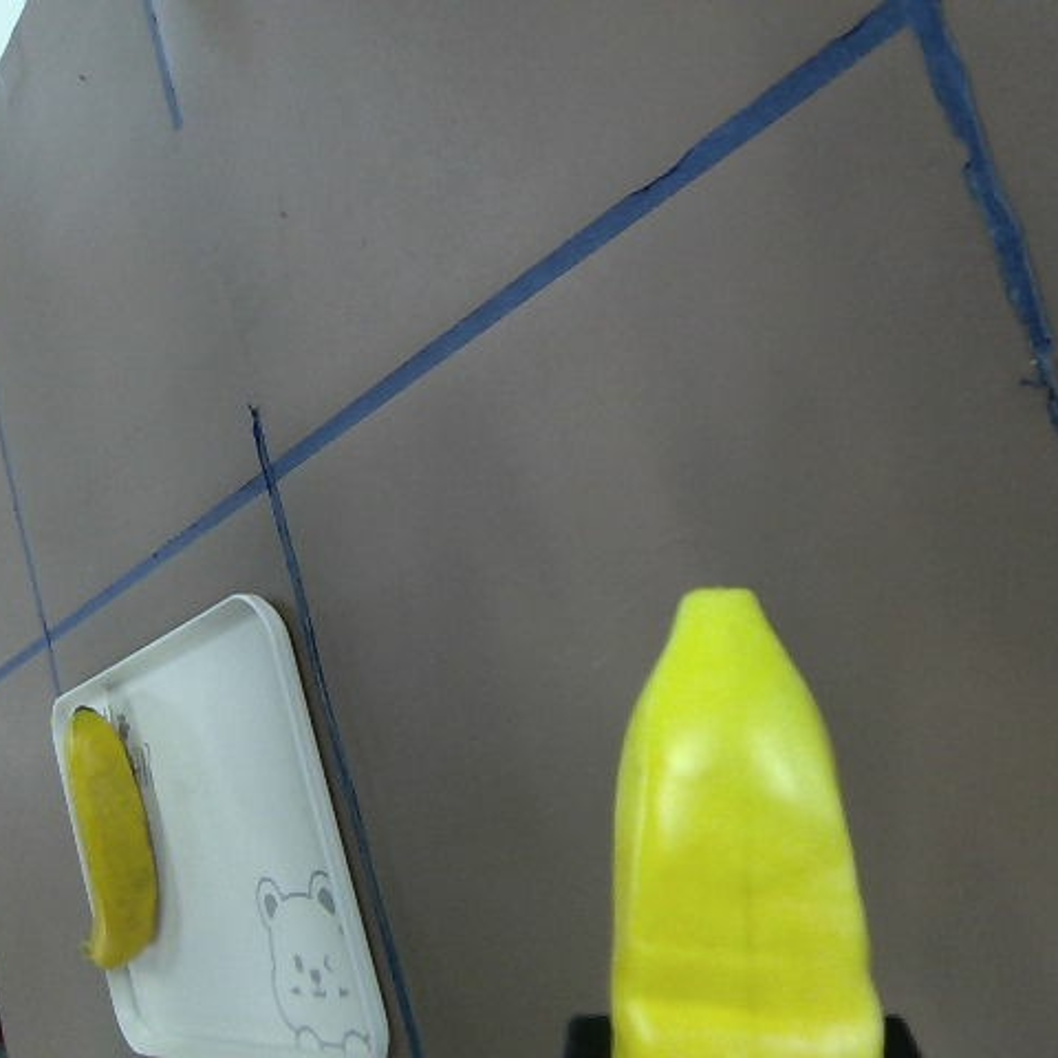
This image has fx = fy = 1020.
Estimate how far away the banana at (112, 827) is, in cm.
70.2
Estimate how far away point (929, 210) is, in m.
0.283
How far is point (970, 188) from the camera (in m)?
0.274
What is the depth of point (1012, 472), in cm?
27.5
